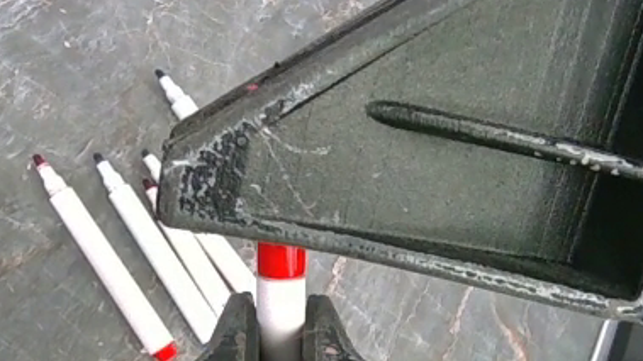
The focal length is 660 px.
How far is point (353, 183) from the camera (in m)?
0.11
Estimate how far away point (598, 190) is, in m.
0.11
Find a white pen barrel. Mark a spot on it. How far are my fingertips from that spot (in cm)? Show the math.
Where the fingertips would meet: pixel (284, 310), depth ≈ 14.9 cm
White pen barrel: pixel (117, 280), depth ≈ 23.5 cm
Ahead = object depth - fingertip depth = 23.5 - 14.9 = 8.6 cm
Right of the fingertips ≈ -6.1 cm
Down from the fingertips ≈ 0.1 cm
Total distance = sqrt(ahead^2 + right^2 + down^2) = sqrt(8.6^2 + (-6.1)^2 + 0.1^2) = 10.5 cm
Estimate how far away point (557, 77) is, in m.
0.11
